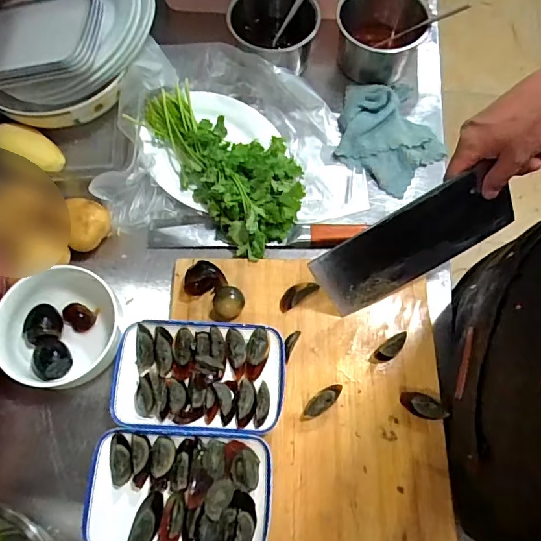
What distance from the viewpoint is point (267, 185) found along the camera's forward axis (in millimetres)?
582

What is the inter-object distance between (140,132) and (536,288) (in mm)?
532

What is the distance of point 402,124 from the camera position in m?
0.66

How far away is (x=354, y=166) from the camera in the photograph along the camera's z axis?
2.122 ft

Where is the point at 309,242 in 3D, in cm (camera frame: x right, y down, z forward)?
(5.2, -3.6, 59.9)

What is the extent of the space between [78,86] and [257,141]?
0.26 m

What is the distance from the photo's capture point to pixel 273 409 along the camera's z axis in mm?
500

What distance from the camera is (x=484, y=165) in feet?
1.51

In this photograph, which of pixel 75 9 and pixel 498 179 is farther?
pixel 75 9

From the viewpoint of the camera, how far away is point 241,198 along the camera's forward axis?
0.59 m

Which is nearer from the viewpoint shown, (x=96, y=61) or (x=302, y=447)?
(x=302, y=447)

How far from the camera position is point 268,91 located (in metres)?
0.67

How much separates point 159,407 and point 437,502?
12.51 inches

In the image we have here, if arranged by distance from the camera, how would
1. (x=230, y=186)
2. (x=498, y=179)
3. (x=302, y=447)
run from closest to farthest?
(x=498, y=179) → (x=302, y=447) → (x=230, y=186)

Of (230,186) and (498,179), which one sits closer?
(498,179)

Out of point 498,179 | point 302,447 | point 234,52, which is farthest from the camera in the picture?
point 234,52

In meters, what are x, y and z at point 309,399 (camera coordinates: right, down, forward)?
(0.045, 0.149, 0.523)

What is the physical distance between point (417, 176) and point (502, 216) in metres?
0.16

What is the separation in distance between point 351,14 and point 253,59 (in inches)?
7.77

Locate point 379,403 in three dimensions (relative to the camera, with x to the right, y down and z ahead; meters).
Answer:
(0.125, 0.152, 0.519)

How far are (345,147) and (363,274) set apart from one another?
222 mm

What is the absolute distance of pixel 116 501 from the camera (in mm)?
486

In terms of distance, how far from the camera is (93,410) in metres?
0.55
